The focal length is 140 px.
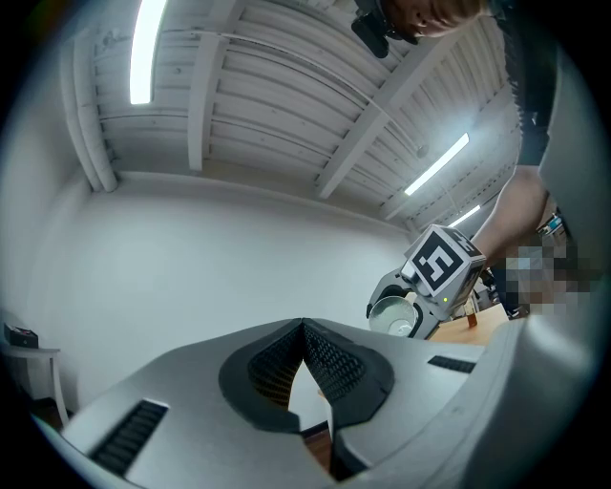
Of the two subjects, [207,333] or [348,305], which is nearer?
[207,333]

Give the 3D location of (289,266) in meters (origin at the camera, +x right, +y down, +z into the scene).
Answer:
(-0.146, 0.243, 1.433)

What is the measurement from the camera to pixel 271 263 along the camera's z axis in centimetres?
136.3

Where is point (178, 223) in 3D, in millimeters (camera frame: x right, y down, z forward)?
(-1189, -179, 1098)

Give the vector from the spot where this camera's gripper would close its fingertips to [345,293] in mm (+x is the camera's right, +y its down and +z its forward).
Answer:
(464, 535, 1468)

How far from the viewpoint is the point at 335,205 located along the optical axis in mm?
2079

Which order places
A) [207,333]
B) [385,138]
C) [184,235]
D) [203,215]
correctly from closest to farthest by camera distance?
[207,333] < [184,235] < [203,215] < [385,138]

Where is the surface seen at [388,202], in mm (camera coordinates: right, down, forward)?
(1726, -823, 2667)

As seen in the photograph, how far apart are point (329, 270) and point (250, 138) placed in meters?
1.764

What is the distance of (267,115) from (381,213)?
2.661 m

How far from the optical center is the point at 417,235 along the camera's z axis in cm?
321.6

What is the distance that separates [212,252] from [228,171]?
0.987m

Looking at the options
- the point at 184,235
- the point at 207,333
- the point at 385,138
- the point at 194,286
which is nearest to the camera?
the point at 207,333

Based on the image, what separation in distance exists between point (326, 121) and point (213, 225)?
1631 mm

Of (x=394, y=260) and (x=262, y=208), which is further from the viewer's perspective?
(x=394, y=260)

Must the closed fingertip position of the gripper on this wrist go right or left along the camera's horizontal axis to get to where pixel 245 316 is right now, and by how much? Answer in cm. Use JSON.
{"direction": "left", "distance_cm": 47.7}

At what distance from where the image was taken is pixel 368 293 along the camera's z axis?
172.9 cm

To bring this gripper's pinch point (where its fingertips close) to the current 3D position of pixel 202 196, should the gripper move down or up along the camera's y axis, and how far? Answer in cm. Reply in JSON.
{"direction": "up", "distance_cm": 55.9}

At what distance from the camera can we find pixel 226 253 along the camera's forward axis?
1.208 m

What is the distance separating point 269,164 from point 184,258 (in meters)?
1.442

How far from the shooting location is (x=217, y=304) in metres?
0.985

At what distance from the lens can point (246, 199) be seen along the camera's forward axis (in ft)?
5.164

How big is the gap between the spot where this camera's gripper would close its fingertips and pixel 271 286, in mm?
1235

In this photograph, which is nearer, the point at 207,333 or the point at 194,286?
the point at 207,333

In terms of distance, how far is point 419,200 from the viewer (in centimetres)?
275.8

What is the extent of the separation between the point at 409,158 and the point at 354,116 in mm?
1200

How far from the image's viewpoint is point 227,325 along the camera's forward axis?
94.7cm
